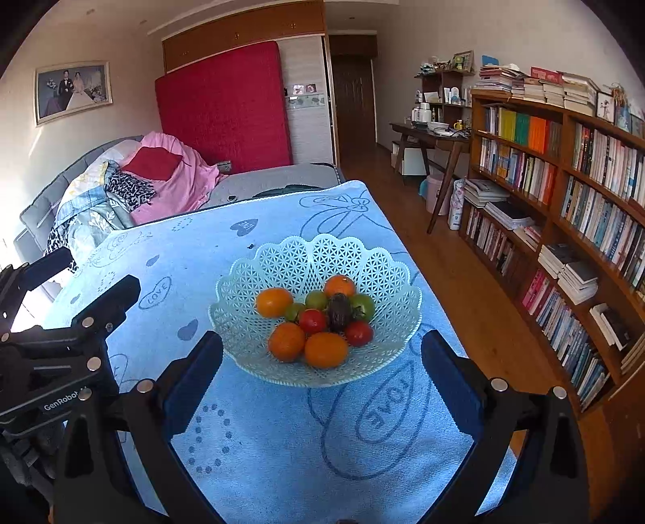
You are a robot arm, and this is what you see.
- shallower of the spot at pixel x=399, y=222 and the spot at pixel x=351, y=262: The spot at pixel x=351, y=262
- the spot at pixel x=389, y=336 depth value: 24 cm
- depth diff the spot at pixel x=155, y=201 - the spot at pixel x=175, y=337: 94 cm
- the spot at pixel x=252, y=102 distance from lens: 251 cm
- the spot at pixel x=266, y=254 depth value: 32 cm
